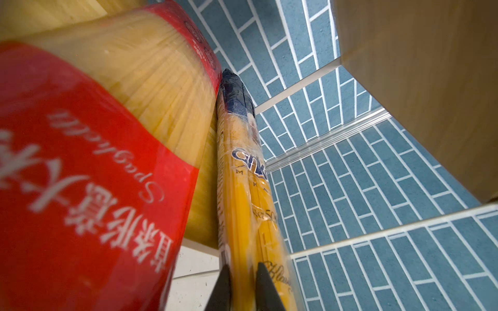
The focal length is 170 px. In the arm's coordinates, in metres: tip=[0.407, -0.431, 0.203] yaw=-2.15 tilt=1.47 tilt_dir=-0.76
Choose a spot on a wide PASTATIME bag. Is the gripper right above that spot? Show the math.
Wide PASTATIME bag: at (109, 85)
Going straight down, the gripper lands at: (243, 265)
Gap right in the picture ≈ -0.095 m
Gap up in the picture ≈ 0.031 m
Picture right, in the arm's axes = (cos(yaw), sin(yaw)) = (cos(-2.15), sin(-2.15)) = (-0.547, -0.837)
Picture up, in the arm's axes = (-sin(yaw), cos(yaw)) = (0.837, -0.547)
Move = gap right × picture right + gap up × picture up = -0.095 × (-0.547, -0.837) + 0.031 × (0.837, -0.547) = (0.078, 0.063) m
New position = tip + move = (0.407, -0.431) + (0.078, 0.063) = (0.485, -0.368) m
Length of the move = √(0.078² + 0.063²) = 0.100 m
Lined up (within 0.02 m)? 0.100 ≥ 0.02, so no
